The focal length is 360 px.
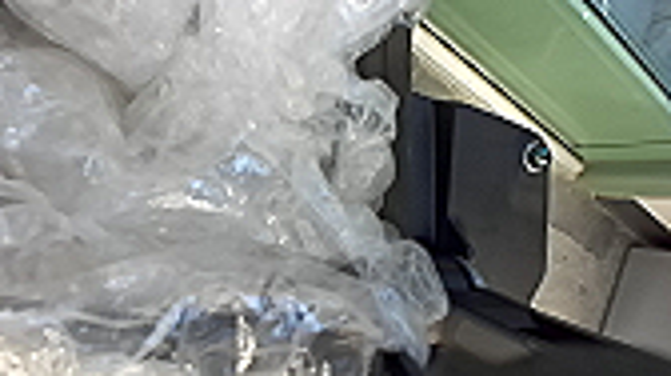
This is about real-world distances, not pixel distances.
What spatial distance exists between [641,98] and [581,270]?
24.28 inches

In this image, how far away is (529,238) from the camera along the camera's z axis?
23.80 inches

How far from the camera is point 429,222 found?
550 millimetres

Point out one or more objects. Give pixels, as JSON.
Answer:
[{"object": "clear trash bag", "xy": [221, 182]}]

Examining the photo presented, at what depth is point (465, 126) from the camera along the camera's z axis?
1.929ft

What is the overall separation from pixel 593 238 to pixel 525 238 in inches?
32.92

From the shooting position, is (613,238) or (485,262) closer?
(485,262)

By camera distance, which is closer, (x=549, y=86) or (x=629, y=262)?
(x=549, y=86)

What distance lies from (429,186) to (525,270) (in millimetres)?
215

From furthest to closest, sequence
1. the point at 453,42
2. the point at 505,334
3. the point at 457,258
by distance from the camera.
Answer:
1. the point at 453,42
2. the point at 457,258
3. the point at 505,334

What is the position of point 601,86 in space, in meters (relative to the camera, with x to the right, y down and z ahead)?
(0.580, -0.223, 0.791)

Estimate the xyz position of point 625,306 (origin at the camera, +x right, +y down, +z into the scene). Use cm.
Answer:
(100.0, 40.7, 125.0)

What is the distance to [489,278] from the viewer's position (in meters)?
0.569

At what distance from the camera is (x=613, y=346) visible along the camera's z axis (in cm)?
22.5

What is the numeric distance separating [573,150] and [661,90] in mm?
240

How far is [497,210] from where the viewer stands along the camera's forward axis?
587 millimetres

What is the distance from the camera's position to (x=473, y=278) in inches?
17.34

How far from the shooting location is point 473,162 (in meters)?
0.579
